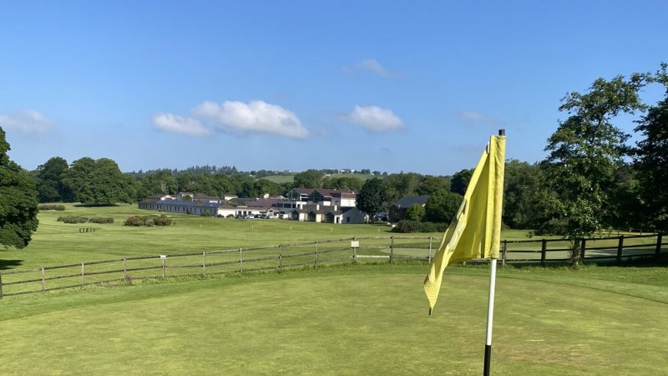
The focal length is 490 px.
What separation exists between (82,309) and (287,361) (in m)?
9.98

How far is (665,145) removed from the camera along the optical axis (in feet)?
88.6

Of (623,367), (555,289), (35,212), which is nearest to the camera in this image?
(623,367)

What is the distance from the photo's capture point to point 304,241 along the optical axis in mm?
74812

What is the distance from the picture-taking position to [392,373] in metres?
9.24

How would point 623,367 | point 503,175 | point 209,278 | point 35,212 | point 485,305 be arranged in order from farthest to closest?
point 35,212 → point 209,278 → point 485,305 → point 623,367 → point 503,175

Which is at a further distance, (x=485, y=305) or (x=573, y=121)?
(x=573, y=121)

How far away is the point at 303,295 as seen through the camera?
60.3 feet

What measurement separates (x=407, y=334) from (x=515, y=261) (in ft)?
70.0

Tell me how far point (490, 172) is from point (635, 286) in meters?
18.0

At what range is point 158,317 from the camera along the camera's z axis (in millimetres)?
14836

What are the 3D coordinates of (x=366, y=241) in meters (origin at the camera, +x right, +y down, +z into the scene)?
(5.09, 8.31, 76.19)

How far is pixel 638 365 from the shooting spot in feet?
31.0

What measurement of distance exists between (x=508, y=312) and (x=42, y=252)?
53.2 meters

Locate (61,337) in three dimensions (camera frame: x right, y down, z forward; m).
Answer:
(-7.00, 3.83, 12.68)

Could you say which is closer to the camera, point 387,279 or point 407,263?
point 387,279

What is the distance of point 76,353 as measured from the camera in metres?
11.0

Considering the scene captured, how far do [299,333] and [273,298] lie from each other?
5.44 meters

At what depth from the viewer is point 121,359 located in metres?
10.5

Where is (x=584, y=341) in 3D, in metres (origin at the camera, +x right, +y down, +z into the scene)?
(5.79, 3.55, 11.45)

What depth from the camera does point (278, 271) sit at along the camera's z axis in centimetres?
2664

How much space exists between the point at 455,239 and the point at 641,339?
26.9ft

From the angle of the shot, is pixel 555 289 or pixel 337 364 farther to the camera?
pixel 555 289
